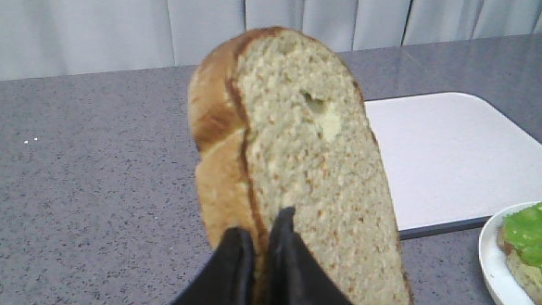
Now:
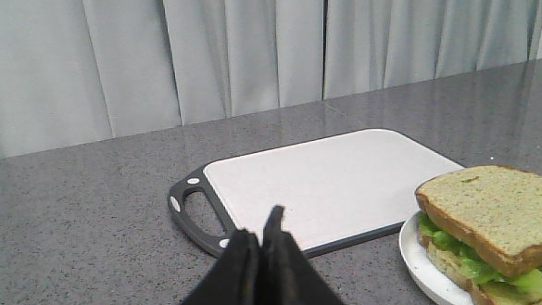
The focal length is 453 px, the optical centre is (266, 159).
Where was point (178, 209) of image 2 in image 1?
hidden
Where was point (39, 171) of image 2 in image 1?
[100, 96]
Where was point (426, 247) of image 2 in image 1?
[507, 253]
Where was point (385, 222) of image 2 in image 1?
[462, 215]
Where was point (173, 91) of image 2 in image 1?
[242, 22]
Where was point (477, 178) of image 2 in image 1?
out of view
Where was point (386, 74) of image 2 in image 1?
[479, 23]
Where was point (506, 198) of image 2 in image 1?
out of view
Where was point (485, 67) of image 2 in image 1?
out of view
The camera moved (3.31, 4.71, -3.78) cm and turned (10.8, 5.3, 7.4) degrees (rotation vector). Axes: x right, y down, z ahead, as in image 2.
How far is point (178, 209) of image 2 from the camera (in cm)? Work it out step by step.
In image 1: hidden, so can't triangulate
Depth ≈ 49.1 cm
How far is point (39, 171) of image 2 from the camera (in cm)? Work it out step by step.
In image 1: (100, 96)
Lens distortion: small
Corrected for the turn = (100, 96) rotated by (-10.8, -5.3, -7.4) degrees = (50, 206)
Shift in y = 206 - 171 = 35 px
Pixels from centre = 206 - 159 = 47 px
Depth = (focal length · move down - pixels from centre · move ahead) / shift = (453 · 4.71 - 47 · (-3.78)) / 35 = (2133.63 - (-177.66)) / 35 = 2311.29 / 35 = 66.0 cm
